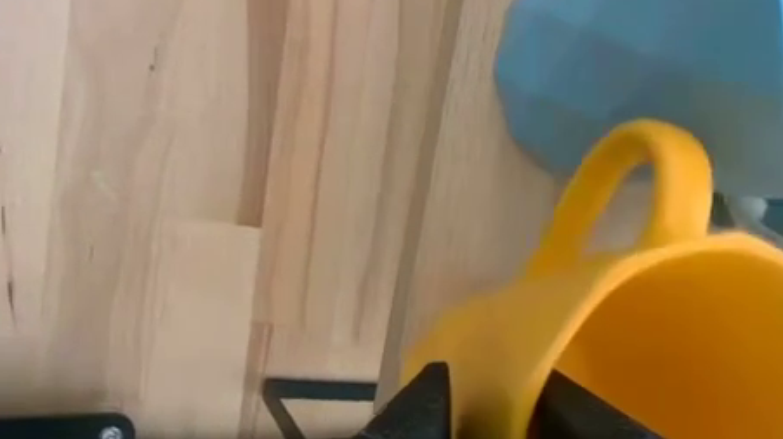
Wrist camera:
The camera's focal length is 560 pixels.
What's the vertical misalignment between the gripper heading and the blue mug @ (x=721, y=75), seen in the wrist cam?
=> 5.6 cm up
Left or right of the claw is the blue mug @ (x=721, y=75)?
=> right
Suppose you drive the end effector forward by 6 cm. Would you still come up short of the blue mug @ (x=721, y=75)? Return a boolean.
=> false
